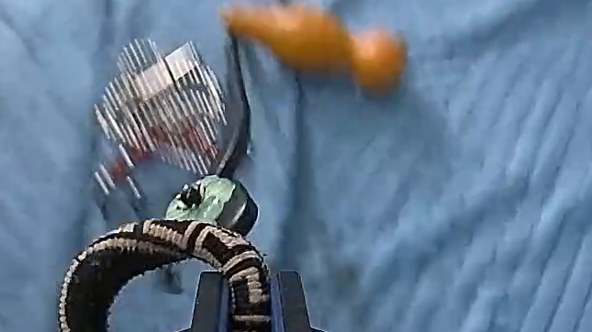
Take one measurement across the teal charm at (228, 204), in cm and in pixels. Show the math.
Physical size ≈ 2.2 cm
Edge pixels: (176, 195), (257, 210)
Size in pixels = sqrt((257 - 176)^2 + (210 - 195)^2) = 82 px
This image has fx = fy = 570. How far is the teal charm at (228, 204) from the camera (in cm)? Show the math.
Depth = focal length * physical size / size in pixels = 570 * 2.2 / 82 = 15.3 cm
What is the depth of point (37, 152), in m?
0.269
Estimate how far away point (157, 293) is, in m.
0.230
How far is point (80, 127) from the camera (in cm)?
27.1
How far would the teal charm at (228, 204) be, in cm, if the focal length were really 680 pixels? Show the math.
Depth = focal length * physical size / size in pixels = 680 * 2.2 / 82 = 18.2 cm
